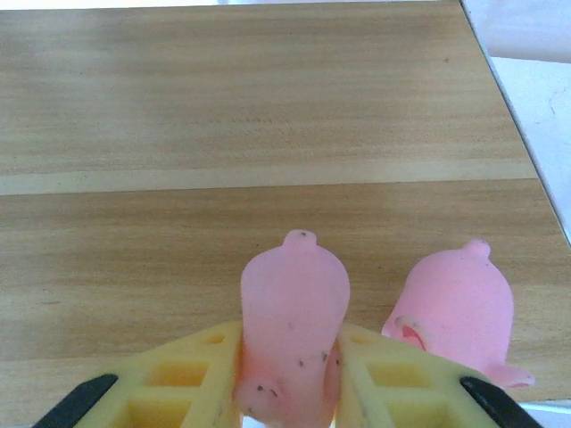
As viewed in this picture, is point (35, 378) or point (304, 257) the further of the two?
point (35, 378)

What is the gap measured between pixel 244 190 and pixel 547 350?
11.5 centimetres

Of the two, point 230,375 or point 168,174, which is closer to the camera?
point 230,375

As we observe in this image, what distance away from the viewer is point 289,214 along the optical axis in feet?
0.43

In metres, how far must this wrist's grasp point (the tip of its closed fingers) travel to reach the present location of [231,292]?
0.03

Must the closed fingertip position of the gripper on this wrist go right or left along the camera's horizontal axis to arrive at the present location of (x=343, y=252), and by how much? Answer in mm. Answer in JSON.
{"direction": "right", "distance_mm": 20}

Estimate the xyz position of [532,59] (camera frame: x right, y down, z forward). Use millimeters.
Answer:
(294, -183, 411)

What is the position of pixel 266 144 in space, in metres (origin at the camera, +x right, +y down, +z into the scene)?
(-0.007, -0.029, 0.147)

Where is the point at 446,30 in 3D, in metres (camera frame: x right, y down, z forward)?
(0.085, -0.096, 0.182)

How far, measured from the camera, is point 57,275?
0.395 feet

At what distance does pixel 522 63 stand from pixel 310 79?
1.232ft

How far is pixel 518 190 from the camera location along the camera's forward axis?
0.14 m

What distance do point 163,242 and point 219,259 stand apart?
0.072 feet

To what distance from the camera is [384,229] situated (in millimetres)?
129

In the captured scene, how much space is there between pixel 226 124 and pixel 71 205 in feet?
0.23

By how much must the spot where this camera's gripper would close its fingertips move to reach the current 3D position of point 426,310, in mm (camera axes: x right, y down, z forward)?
(37, -7, 1)

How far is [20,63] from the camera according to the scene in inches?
6.69

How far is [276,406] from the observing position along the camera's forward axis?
7.4cm

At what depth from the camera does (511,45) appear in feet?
1.32

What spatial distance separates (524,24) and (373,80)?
33.9 cm

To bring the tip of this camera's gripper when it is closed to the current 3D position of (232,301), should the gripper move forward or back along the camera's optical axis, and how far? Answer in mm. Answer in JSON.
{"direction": "forward", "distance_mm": 23}

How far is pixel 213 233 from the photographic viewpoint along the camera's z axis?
128 mm

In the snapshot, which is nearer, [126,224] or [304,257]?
[304,257]

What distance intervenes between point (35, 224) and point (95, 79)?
7.6 cm

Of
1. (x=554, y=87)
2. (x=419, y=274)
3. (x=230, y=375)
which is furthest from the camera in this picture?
(x=554, y=87)

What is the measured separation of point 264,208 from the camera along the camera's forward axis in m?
0.13

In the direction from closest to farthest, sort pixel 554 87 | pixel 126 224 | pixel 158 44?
pixel 126 224 → pixel 158 44 → pixel 554 87
